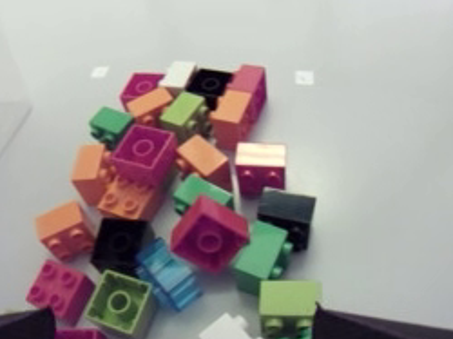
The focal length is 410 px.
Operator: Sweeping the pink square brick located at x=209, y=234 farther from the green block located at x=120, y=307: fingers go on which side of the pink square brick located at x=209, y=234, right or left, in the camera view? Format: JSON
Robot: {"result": "left"}
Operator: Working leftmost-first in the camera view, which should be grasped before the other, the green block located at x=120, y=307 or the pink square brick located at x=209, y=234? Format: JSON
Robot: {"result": "the green block"}
